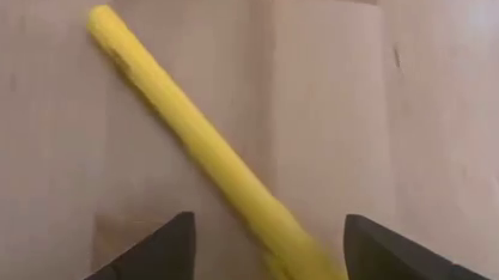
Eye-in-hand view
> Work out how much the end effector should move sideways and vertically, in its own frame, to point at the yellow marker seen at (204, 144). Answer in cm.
It's 2.0 cm to the left and 2.2 cm up.
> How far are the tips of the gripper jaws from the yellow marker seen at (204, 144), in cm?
3.1 cm away.
